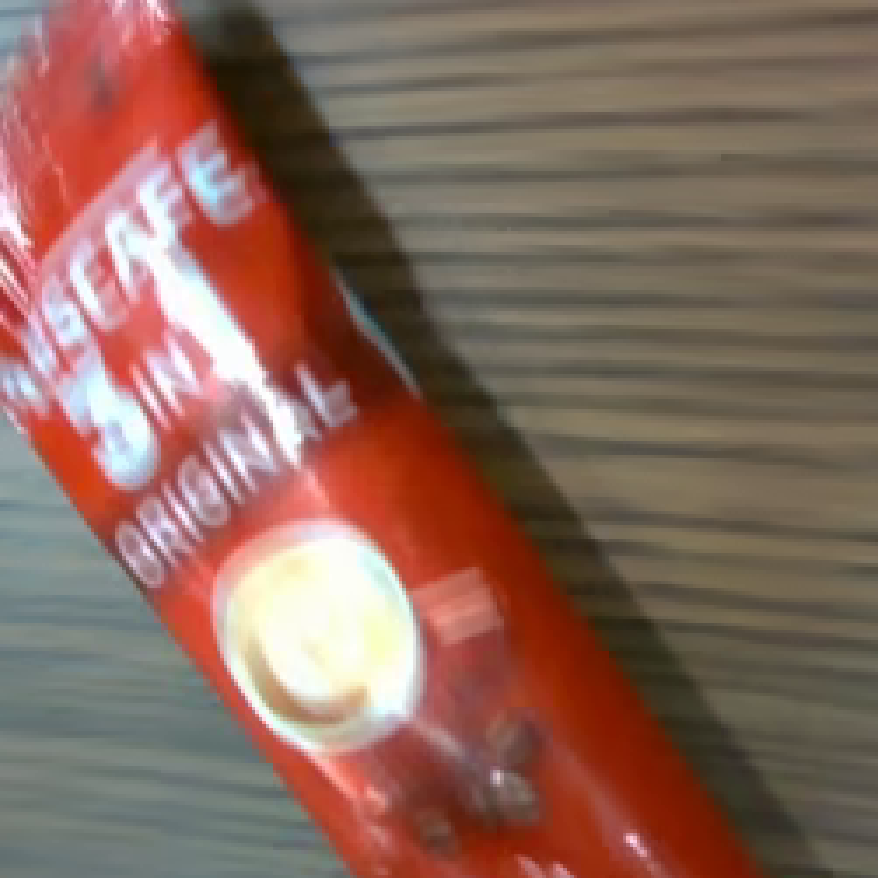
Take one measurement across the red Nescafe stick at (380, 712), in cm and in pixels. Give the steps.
Physical size: about 2.5 cm
Edge pixels: (285, 777), (557, 592)
Apparent size = sqrt((557 - 285)^2 + (777 - 592)^2) = 329 px
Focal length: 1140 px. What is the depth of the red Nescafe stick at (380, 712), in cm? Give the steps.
Depth = focal length * physical size / apparent size = 1140 * 2.5 / 329 = 8.7 cm
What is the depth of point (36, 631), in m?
0.11
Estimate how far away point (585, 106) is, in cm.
8.4
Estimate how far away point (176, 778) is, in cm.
10.5
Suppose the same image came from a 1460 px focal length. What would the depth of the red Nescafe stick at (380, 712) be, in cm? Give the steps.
Depth = focal length * physical size / apparent size = 1460 * 2.5 / 329 = 11.1 cm
